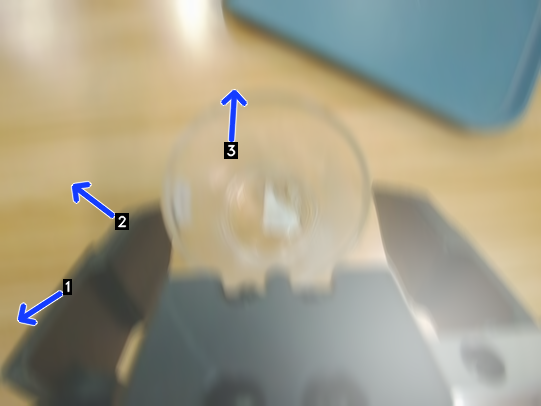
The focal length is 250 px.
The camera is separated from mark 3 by 0.177 metres.
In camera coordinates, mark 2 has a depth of 0.171 metres.
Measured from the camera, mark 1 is 0.163 metres away.
